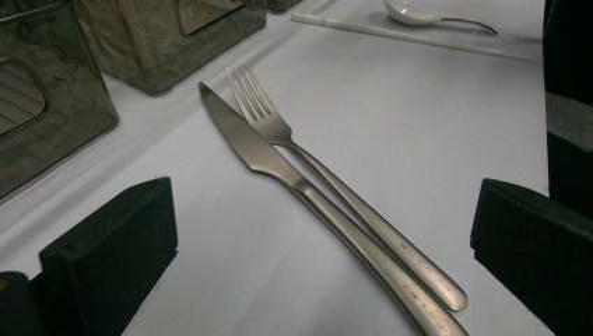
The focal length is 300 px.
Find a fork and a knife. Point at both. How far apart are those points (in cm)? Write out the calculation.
Fork: pixel (256, 107), depth ≈ 22.4 cm
Knife: pixel (432, 319), depth ≈ 13.4 cm
Offset in the image plane ≈ 14.4 cm
Depth offset = 22.4 - 13.4 = 9.0 cm
Distance = √(offset in the image plane² + depth offset²) = √(14.4² + 9.0²) = 17.0 cm
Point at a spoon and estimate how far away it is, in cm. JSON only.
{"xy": [413, 17], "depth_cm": 32.3}
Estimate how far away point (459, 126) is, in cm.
23.0
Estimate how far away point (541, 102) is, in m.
0.26
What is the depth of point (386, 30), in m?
0.32
